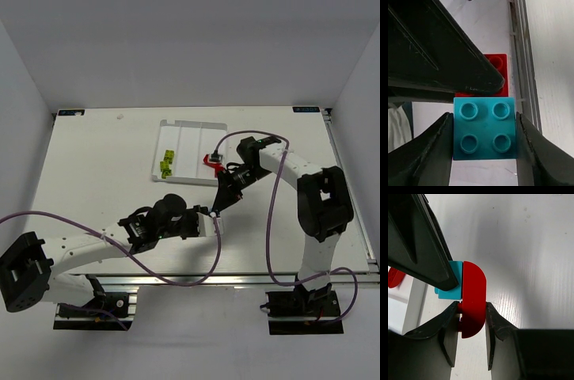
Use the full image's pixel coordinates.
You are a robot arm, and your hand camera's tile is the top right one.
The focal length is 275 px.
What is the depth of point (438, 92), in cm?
17.7
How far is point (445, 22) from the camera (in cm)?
15.7
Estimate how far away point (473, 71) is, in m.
0.153
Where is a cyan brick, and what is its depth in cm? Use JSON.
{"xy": [485, 126], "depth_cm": 13.7}
